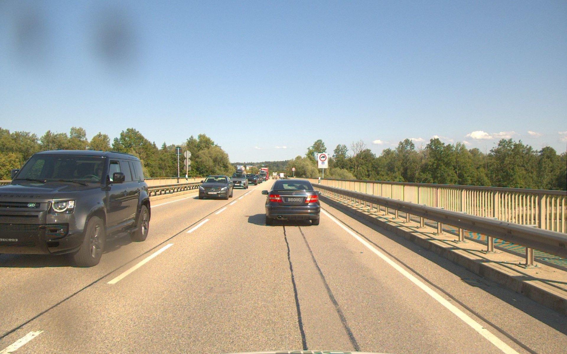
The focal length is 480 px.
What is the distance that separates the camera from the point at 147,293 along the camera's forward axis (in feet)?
20.0

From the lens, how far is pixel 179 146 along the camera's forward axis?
4274 centimetres

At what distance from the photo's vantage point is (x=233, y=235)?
1210 centimetres

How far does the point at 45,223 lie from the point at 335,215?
12233 mm

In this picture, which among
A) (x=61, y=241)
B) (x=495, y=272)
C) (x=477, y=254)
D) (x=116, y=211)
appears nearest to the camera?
(x=495, y=272)

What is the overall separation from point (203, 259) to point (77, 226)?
2.23 metres

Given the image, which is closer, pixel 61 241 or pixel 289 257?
pixel 61 241

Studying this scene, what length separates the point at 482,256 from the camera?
815cm

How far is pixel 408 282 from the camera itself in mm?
6898

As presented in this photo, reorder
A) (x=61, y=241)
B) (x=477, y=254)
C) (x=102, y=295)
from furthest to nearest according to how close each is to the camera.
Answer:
(x=477, y=254) → (x=61, y=241) → (x=102, y=295)

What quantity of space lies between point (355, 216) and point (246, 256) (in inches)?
370

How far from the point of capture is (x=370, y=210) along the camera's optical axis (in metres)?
18.2

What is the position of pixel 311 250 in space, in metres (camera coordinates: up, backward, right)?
(-1.49, -9.76, 0.47)

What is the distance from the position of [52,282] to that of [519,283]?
6.43 m

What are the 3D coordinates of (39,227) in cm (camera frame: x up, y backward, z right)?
(-80, -746, -390)

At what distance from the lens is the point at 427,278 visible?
23.5 ft

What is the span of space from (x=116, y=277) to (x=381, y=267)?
167 inches

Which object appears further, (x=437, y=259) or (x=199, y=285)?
(x=437, y=259)

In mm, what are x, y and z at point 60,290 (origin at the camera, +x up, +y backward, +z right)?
(-1433, -6152, -2930)

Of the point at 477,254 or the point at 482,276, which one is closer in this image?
the point at 482,276

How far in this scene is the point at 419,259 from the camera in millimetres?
8858

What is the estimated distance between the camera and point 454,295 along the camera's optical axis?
6.11 m

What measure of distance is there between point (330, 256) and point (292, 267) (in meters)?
1.26
